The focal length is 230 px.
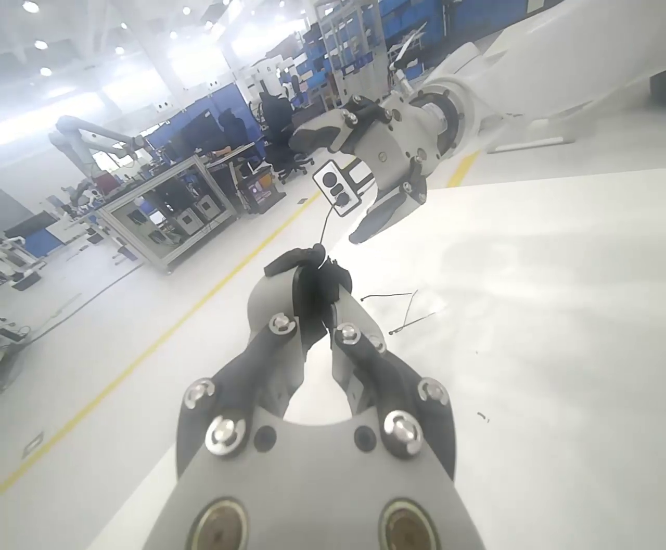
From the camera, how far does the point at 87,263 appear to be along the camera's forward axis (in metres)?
4.846

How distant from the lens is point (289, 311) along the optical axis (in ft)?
0.355

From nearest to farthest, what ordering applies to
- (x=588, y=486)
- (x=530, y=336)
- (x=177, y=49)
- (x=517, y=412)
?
(x=588, y=486) < (x=517, y=412) < (x=530, y=336) < (x=177, y=49)

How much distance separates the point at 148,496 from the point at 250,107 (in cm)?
478.8

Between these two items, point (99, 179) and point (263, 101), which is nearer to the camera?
point (99, 179)

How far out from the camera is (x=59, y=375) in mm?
2138

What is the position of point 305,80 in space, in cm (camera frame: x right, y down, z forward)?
(-32.5, -414.8, 501.2)

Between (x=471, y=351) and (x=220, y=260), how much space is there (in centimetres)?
259.6

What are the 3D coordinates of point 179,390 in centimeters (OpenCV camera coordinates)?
(-85.3, 71.1, 140.3)

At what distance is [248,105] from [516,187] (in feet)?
14.825

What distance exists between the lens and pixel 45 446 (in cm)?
154.6

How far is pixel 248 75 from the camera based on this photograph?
3.742 m

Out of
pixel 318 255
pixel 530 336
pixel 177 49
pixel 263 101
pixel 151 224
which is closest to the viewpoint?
pixel 318 255

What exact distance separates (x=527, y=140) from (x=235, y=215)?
3180 millimetres

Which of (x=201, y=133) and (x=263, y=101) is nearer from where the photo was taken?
(x=201, y=133)

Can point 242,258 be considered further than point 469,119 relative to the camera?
Yes

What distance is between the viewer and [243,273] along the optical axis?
214.0cm

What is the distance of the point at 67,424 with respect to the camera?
1604 mm

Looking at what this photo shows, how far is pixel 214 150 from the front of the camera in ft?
9.914

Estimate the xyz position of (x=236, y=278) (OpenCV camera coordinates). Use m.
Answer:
(-0.766, 0.052, 2.114)

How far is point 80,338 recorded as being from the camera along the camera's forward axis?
254.1cm

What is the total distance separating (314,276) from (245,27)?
23.640 ft

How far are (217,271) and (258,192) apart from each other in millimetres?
1252
